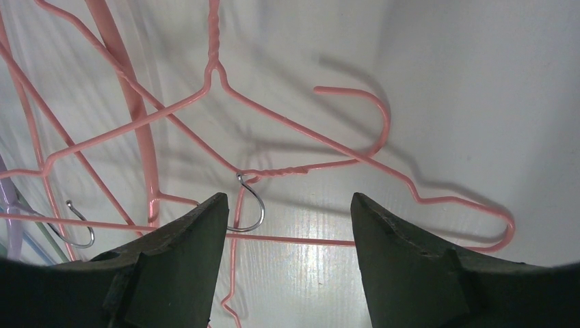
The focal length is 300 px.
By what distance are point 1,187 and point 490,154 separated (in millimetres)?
419

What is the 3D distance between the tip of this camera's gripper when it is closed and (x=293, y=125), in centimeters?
6.1

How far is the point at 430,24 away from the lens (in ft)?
0.50

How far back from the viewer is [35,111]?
0.752 feet

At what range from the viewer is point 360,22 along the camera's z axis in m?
0.16

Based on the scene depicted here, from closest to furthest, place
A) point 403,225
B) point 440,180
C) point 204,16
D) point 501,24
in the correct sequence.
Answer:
1. point 403,225
2. point 501,24
3. point 204,16
4. point 440,180

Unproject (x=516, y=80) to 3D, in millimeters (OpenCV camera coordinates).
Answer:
(122, -45, 159)

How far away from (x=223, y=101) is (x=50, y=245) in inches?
11.15

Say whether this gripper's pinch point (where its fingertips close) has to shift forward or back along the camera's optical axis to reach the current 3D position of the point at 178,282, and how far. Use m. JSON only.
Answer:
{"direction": "back", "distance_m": 0.066}

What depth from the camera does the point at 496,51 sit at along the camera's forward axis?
153mm

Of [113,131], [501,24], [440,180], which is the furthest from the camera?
[113,131]

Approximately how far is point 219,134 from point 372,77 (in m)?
0.11

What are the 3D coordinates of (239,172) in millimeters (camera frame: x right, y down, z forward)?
(-40, 6, 223)

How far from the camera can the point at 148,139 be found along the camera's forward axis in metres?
0.22

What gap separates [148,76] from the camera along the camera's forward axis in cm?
19.6

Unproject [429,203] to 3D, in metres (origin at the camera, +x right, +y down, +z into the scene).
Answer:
(0.096, 0.027, 0.206)

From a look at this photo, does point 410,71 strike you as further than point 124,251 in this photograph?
Yes

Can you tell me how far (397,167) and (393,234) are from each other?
0.376 ft

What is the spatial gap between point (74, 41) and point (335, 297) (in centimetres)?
29.0

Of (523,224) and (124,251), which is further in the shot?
(523,224)

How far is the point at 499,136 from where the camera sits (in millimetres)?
175

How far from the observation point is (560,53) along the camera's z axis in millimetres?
149

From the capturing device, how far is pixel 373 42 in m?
0.16

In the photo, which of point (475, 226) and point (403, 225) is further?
point (475, 226)

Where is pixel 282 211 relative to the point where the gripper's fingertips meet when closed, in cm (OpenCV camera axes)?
(-0.6, 2.1, 8.5)

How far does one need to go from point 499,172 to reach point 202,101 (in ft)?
0.65

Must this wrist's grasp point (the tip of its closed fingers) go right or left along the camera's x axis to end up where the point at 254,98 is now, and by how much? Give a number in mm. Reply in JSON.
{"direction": "left", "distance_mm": 23}
